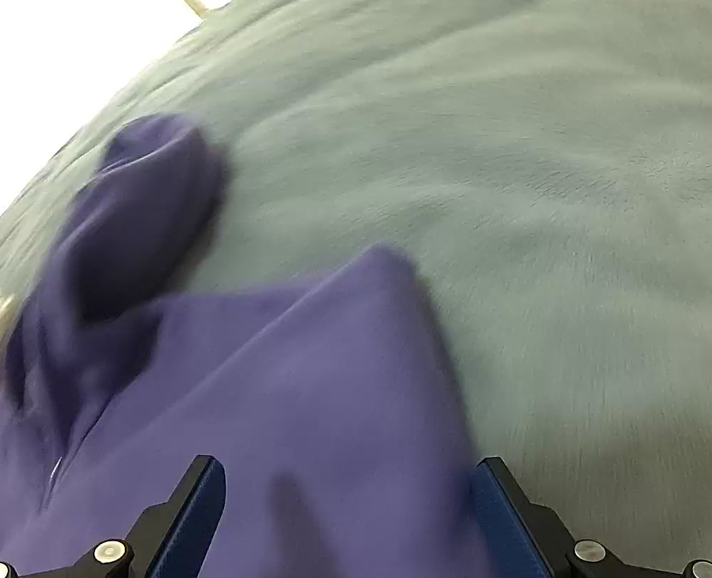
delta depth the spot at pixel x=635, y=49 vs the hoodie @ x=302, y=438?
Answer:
0.06 meters.
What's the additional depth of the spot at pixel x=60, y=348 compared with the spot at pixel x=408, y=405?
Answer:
0.08 meters.
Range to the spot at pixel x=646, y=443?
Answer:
0.11 meters.
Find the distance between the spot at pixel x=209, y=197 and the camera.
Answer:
0.30 meters.
